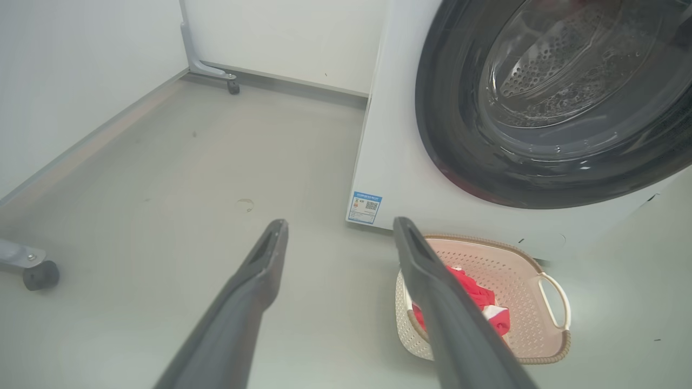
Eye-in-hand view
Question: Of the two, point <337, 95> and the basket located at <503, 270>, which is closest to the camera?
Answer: The basket located at <503, 270>

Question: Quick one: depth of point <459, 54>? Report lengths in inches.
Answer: 14.3 inches

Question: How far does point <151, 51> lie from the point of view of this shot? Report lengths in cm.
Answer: 92.0 centimetres

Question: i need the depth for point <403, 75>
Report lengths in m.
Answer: 0.414 metres

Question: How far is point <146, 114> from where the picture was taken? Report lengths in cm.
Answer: 99.5 centimetres

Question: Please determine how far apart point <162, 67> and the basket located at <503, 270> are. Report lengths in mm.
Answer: 1341 millimetres

